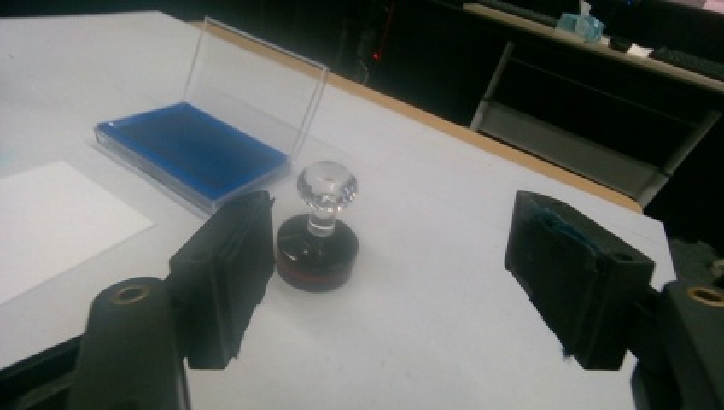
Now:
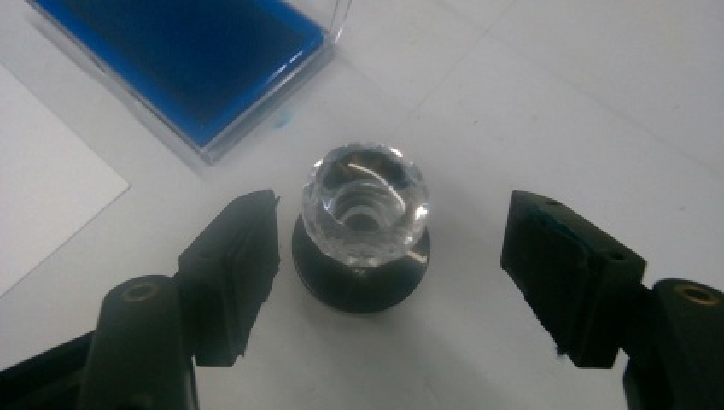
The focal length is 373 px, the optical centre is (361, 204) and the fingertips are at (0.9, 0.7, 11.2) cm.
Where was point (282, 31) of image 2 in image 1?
[261, 155]
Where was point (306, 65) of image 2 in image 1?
[274, 172]
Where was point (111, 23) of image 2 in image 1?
[154, 143]
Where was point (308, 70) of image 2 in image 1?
[275, 176]
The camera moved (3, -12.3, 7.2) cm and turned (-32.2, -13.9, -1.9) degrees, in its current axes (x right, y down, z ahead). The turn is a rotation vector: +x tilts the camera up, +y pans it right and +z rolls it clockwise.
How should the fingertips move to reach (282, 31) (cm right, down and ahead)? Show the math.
Match in image 1: (261, 155)
Lens distortion: small
Without the rotation = (261, 155) rotated by (32.2, 13.9, 1.9) degrees = (348, -101)
Shift in y = -101 - 31 = -132 px
Pixels from centre = -101 - 204 = -305 px
Depth = (focal length * move down - pixels from centre * move ahead) / shift = (373 * (-12.3) - (-305) * 7.2) / (-132) = (-4587.9 - (-2196)) / (-132) = -2391.9 / (-132) = 18.1 cm
Right of the camera = (x - centre x) * depth / focal length = (282 - 361) * 18.1 / 373 = -3.8 cm
Down from the camera = (y - centre y) * depth / focal length = (31 - 204) * 18.1 / 373 = -8.4 cm
From the fingertips = (right, down, depth) - fingertips = (-3.8, -8.4, 18.1) - (0.9, 0.7, 11.2) = (-4.7, -9.1, 6.9) cm
Between the fingers? no
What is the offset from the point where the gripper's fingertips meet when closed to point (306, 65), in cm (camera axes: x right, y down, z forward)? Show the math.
Match in image 1: (274, 172)
Lens distortion: small
Without the rotation = (274, 172) rotated by (32.2, 13.9, 1.9) degrees = (364, -76)
Shift in y = -76 - 65 = -141 px
Pixels from centre = -76 - 204 = -280 px
Depth = (focal length * move down - pixels from centre * move ahead) / shift = (373 * (-12.3) - (-280) * 7.2) / (-141) = (-4587.9 - (-2016)) / (-141) = -2571.9 / (-141) = 18.2 cm
Right of the camera = (x - centre x) * depth / focal length = (306 - 361) * 18.2 / 373 = -2.7 cm
Down from the camera = (y - centre y) * depth / focal length = (65 - 204) * 18.2 / 373 = -6.8 cm
From the fingertips = (right, down, depth) - fingertips = (-2.7, -6.8, 18.2) - (0.9, 0.7, 11.2) = (-3.6, -7.5, 7.0) cm
Between the fingers? no
